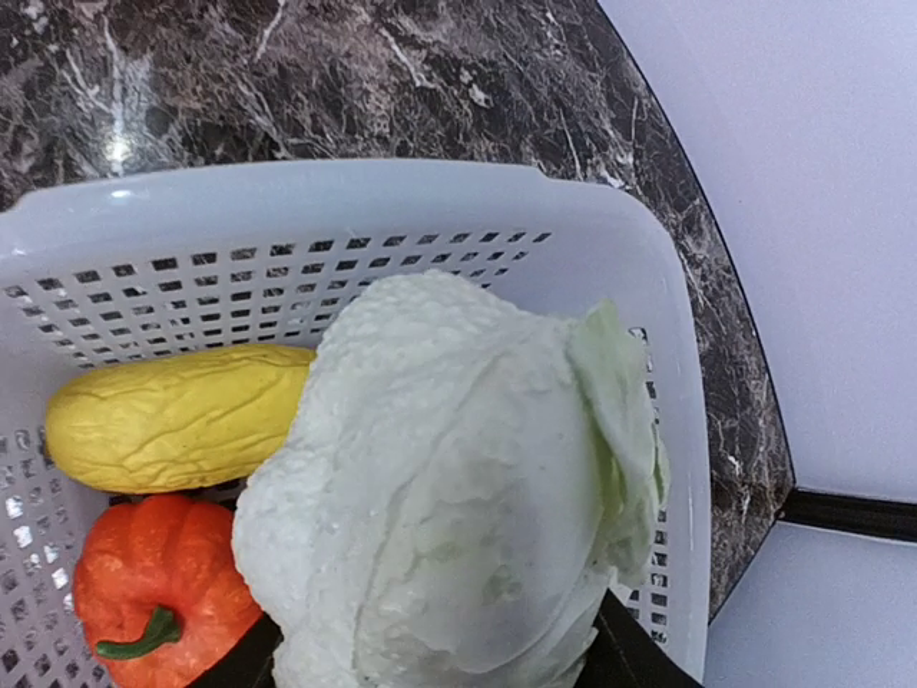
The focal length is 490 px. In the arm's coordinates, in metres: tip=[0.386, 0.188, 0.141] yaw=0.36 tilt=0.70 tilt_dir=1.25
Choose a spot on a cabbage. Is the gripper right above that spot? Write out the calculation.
Cabbage: at (459, 502)
Spot straight below the gripper: (447, 594)
Error right in the image ~ -0.016 m (as if seen from straight overhead; perspective puts the point's pixel right of the landing spot)
Error up in the image ~ 0.029 m
Image right, in the arm's axes = (cos(yaw), sin(yaw)) = (cos(0.36), sin(0.36)) = (0.936, 0.352)
Image up, in the arm's axes = (-sin(yaw), cos(yaw)) = (-0.352, 0.936)
Move = error right * image right + error up * image up = -0.016 * (0.936, 0.352) + 0.029 * (-0.352, 0.936) = (-0.025, 0.022) m
Goal = tip + move = (0.386, 0.188) + (-0.025, 0.022) = (0.361, 0.210) m
Distance to move = sqrt((-0.025)**2 + 0.022**2) = 0.033 m
Lined up (within 0.02 m)? 0.033 >= 0.02, so no
